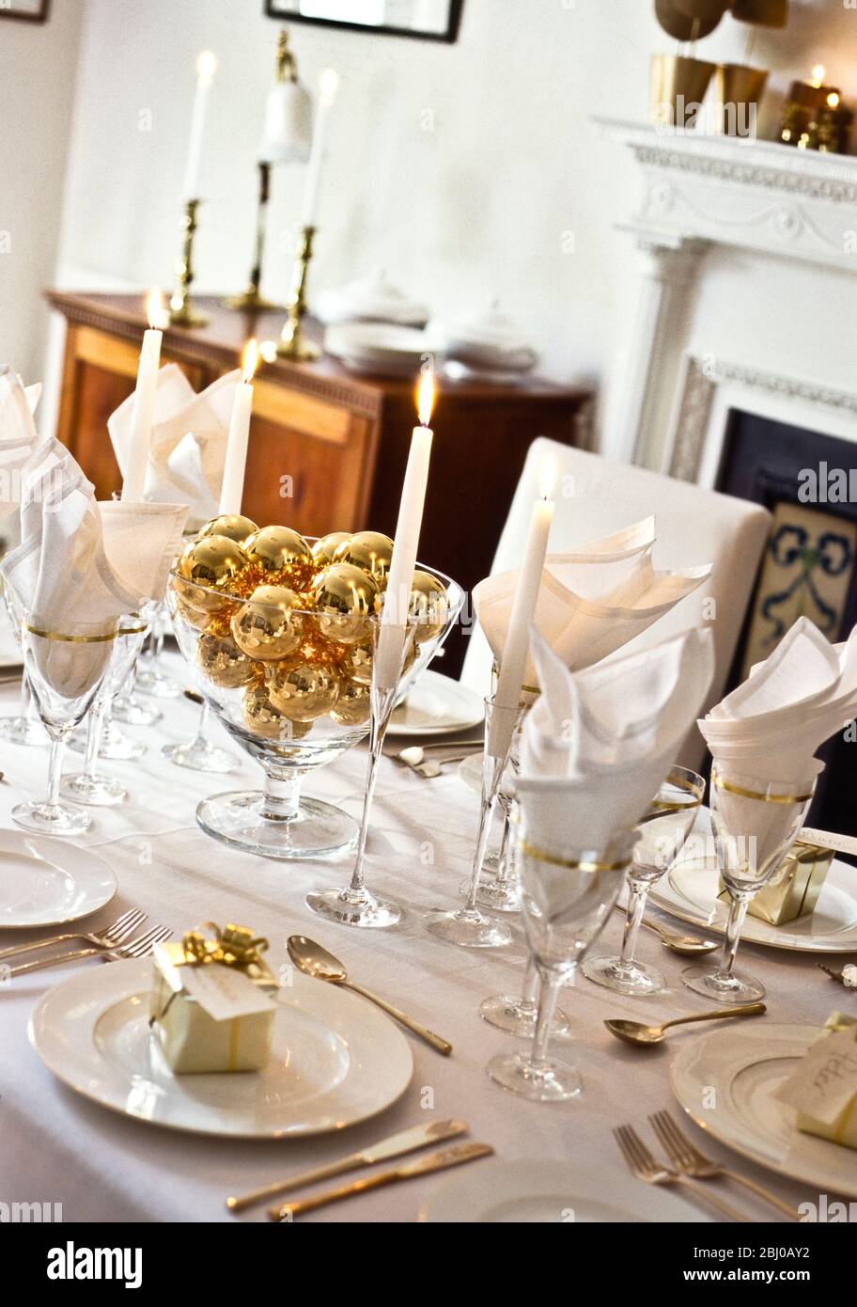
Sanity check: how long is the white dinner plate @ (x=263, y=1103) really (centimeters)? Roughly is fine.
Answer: That's around 26 cm.
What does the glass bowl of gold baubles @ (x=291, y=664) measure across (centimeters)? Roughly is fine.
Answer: Something like 20 cm.
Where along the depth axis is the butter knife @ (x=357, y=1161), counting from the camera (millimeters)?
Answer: That's 1494 mm.
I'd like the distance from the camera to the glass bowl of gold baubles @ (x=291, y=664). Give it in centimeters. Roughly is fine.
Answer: Looks like 188 cm.
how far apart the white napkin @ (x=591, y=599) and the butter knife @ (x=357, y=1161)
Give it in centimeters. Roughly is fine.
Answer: They're about 66 cm apart.
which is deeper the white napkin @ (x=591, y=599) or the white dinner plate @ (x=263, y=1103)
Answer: That would be the white napkin.
